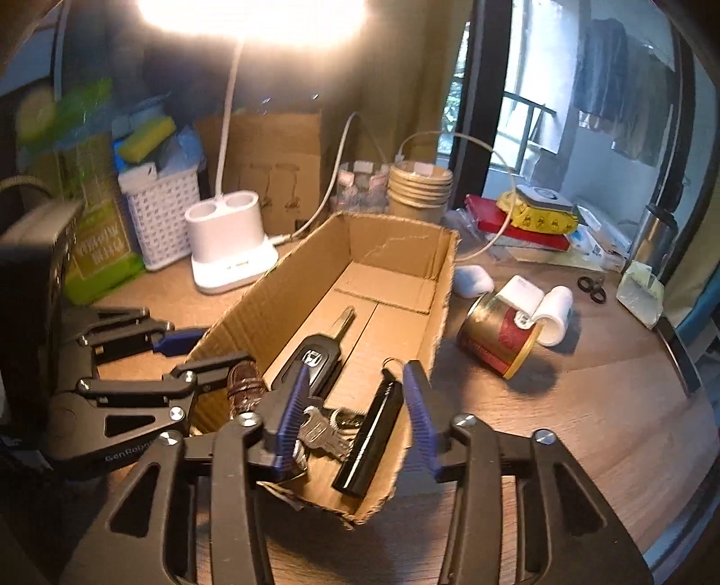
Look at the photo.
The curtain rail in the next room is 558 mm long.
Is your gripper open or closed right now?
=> My gripper is open.
Distance of the box near (443,315) from the lens?
=> approx. 173 mm
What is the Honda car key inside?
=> The open cardboard box.
Compute the norm of the vector from the flashlight near (371,434) to the spot at (265,497).
=> approx. 85 mm
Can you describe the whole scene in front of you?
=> I'm looking at a wooden desk by a window or glass door, lit by a bright lamp. My gripper is in front of an open cardboard box, and around it are a white lamp base, a white basket, a stack of cups, a can lying on its side and other clutter. Clothes are hanging outside beyond the glass.
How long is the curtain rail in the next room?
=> The curtain rail in the next room is 558 mm long.
How far from the camera would you say the spot at (428,244) is?
=> approx. 282 mm
